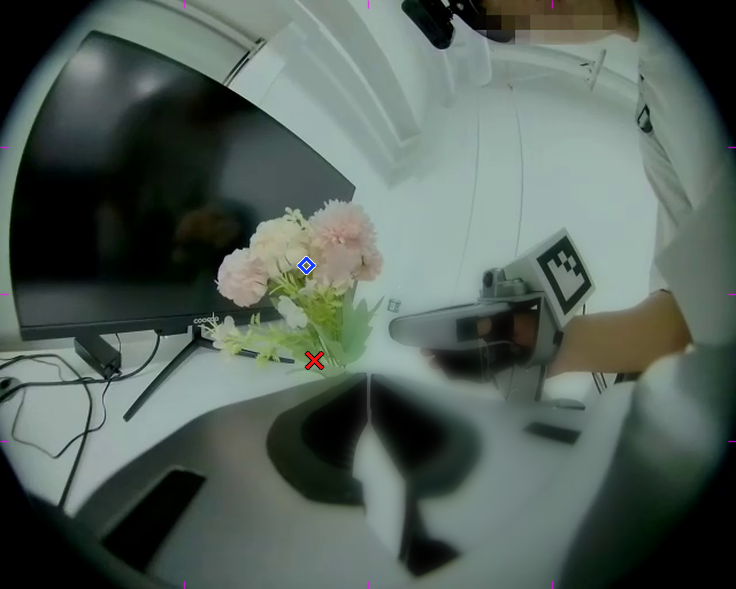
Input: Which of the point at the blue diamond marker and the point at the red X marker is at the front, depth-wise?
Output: the point at the blue diamond marker
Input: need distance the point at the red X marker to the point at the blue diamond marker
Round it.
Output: around 9 cm
